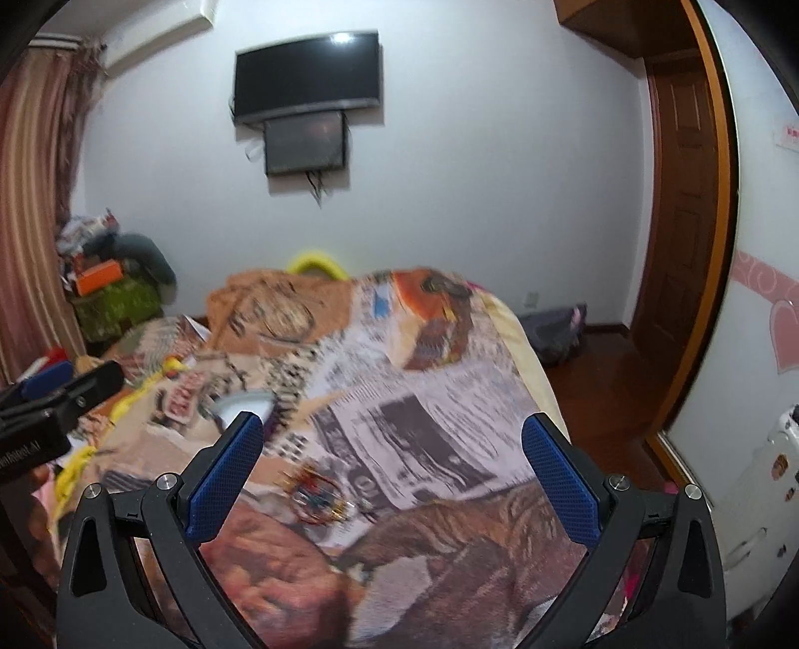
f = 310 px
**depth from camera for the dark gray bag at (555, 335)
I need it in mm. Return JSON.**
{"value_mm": 1443}

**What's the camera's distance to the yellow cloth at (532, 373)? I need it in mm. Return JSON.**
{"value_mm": 562}

